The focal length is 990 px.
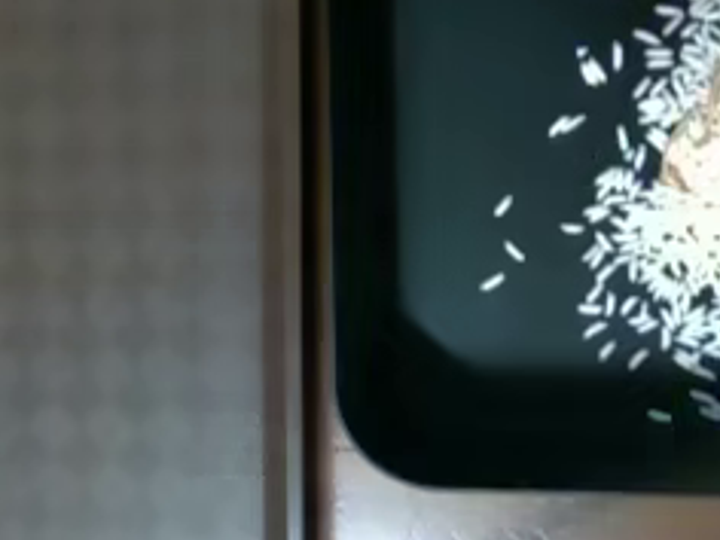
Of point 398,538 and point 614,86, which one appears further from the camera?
point 398,538

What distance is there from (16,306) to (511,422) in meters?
0.148

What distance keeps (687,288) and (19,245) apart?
188 millimetres

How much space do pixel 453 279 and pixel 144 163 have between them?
0.093 m

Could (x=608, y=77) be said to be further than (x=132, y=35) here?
No

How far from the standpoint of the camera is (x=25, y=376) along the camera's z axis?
29.4 centimetres

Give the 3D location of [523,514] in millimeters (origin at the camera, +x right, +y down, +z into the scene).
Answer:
(45, 68, 271)

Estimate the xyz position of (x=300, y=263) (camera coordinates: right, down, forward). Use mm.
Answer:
(-16, -1, 272)

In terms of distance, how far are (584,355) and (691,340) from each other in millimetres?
28

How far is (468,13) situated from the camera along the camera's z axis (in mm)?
264

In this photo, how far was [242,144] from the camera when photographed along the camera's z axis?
27.7 centimetres

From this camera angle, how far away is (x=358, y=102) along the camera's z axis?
267 millimetres

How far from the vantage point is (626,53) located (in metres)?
0.256

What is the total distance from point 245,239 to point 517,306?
7.7 centimetres

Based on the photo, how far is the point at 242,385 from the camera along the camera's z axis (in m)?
0.281

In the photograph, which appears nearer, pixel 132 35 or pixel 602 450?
pixel 602 450

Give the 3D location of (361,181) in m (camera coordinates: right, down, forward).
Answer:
(0.001, -0.023, 0.268)

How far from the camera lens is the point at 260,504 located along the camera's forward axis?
0.282 metres

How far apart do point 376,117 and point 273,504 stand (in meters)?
0.113

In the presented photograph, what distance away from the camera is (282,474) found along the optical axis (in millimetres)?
280

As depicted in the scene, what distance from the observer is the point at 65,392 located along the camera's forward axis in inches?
11.49
